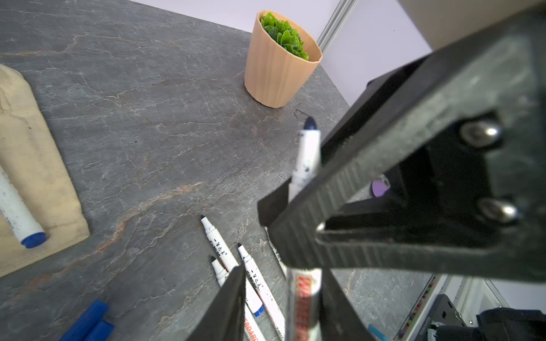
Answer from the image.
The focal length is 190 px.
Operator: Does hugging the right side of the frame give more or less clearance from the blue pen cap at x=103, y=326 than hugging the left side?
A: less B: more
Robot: B
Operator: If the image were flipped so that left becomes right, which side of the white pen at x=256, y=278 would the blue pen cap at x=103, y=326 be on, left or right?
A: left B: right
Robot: B
